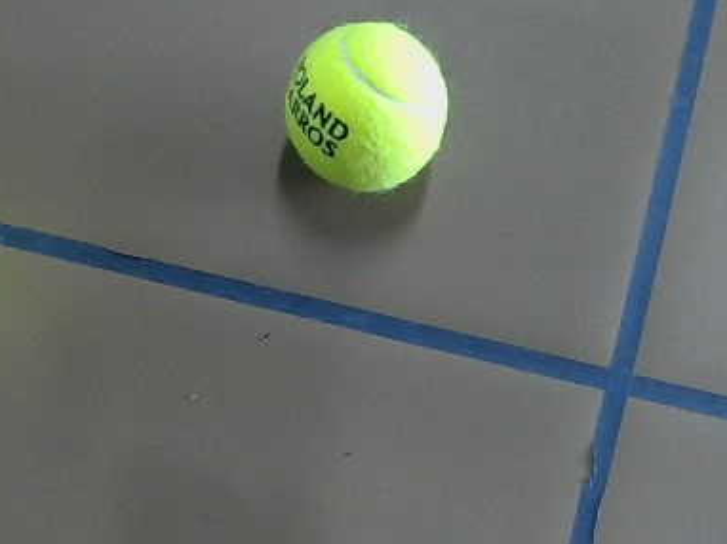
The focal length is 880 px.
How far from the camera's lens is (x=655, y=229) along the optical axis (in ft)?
1.316

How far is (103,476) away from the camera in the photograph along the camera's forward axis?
390 millimetres

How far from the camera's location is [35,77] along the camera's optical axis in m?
0.414

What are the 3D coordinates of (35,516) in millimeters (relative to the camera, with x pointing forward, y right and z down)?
(388, -148, 110)

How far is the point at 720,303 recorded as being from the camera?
1.301 ft

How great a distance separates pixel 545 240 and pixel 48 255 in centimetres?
22.7

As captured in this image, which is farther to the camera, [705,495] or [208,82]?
[208,82]

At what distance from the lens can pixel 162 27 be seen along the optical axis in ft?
1.367

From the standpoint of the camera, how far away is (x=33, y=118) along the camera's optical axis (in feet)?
1.351

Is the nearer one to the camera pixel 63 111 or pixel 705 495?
pixel 705 495

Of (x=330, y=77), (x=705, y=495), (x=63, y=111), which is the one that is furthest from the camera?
(x=63, y=111)

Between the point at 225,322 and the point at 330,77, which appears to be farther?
the point at 225,322

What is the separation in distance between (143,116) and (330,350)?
139 mm

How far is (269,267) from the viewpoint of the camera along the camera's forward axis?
401mm

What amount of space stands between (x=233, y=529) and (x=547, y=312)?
0.171m

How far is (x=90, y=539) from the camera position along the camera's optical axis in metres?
0.386

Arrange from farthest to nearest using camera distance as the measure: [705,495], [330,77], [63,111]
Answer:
[63,111] > [705,495] > [330,77]

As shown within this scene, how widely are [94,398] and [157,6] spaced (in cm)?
18.4

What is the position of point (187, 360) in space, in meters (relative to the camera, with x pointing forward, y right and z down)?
(0.396, -0.080, 0.040)

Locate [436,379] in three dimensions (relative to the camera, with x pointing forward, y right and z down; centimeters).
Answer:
(39.3, 3.3, 4.8)

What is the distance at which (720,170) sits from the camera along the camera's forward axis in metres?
0.404

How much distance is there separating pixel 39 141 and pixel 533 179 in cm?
22.9

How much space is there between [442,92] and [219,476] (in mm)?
192
